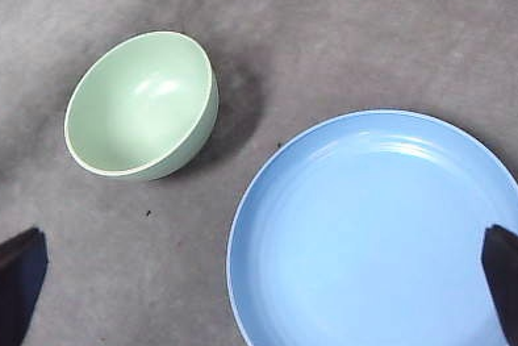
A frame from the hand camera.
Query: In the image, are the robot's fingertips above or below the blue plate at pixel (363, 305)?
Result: In the image, the robot's fingertips are above the blue plate at pixel (363, 305).
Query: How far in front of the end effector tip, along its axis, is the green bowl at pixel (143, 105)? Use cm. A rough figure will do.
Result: I'd say 40 centimetres.
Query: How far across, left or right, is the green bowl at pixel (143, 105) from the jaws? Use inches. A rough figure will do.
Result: Roughly 4 inches left.
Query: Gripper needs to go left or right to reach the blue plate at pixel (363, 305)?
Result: Right.
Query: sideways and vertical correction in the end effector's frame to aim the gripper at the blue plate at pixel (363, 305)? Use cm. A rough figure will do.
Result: Shift 6 centimetres right and 19 centimetres down.
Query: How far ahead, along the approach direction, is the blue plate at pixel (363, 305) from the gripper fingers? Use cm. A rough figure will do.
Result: 21 centimetres forward.
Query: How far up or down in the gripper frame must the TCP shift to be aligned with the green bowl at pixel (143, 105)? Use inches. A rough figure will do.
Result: Move the gripper 5 inches down.
